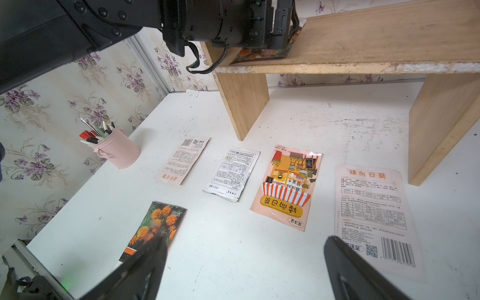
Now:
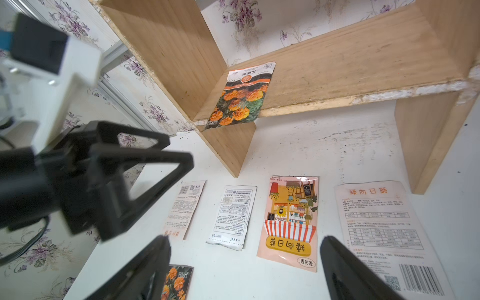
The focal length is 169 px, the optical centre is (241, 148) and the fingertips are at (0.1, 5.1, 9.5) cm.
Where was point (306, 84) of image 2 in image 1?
[340, 48]
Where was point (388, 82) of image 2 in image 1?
[426, 55]
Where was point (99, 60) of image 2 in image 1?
out of view
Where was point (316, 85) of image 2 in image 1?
[351, 50]
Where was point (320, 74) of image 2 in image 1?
[357, 42]
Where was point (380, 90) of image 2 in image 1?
[417, 61]
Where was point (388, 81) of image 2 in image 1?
[427, 54]
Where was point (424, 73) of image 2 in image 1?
[465, 51]
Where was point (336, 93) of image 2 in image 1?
[371, 59]
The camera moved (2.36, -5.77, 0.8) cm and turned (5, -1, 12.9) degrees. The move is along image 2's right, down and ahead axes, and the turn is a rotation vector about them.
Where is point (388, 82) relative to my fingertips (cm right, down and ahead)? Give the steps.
Match in image 1: (426, 55)
Lens distortion: small
Without the rotation = (426, 55) rotated by (-5, 1, -12.9) degrees = (399, 35)
Shift in y = 35 - 82 = -47 px
Pixels from centre = 35 - 148 = -113 px
Depth = (focal length · move down - pixels from centre · move ahead) / shift = (169 · (-5.77) - (-113) · 0.8) / (-47) = (-975.13 - (-90.4)) / (-47) = -884.73 / (-47) = 18.8 cm
Right of the camera ≈ 16.4 cm
Down from the camera ≈ -7.0 cm
From the fingertips = (right, down, depth) - fingertips = (16.4, -7.0, 18.8) - (0.1, 5.1, 9.5) = (16.3, -12.1, 9.3) cm
Between the fingers? no
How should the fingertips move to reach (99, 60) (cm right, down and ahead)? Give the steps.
Match in image 1: out of view, so can't triangulate
Depth by eye ≈ 14.3 cm
Right of the camera ≈ -12.1 cm
Down from the camera ≈ -7.0 cm
From the fingertips = (right, down, depth) - fingertips = (-12.1, -7.0, 14.3) - (0.1, 5.1, 9.5) = (-12.2, -12.1, 4.8) cm
Between the fingers? no
